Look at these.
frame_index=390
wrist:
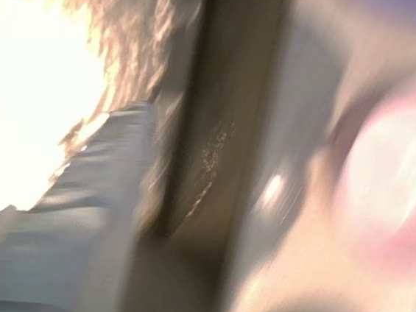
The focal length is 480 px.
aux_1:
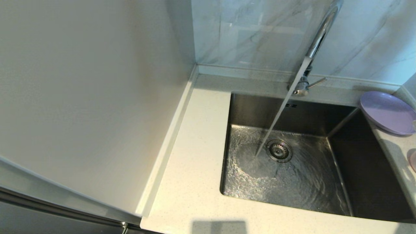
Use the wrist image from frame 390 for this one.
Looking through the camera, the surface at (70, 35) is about 48.5 cm away.
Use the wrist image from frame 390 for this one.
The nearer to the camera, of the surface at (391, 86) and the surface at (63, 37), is the surface at (391, 86).
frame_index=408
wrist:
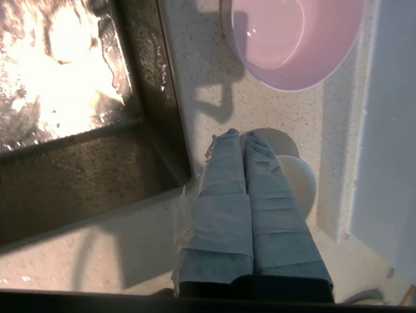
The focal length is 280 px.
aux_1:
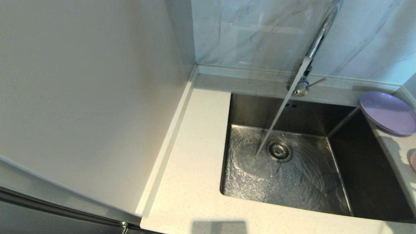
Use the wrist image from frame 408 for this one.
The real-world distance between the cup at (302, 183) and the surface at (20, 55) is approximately 40.5 cm.
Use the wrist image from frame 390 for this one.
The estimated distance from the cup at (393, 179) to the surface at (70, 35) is 33.8 cm.
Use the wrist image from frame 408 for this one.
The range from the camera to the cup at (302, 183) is 30.4 cm.
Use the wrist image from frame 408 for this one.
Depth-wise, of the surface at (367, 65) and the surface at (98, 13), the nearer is the surface at (367, 65).
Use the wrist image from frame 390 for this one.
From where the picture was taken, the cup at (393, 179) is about 34.2 cm away.
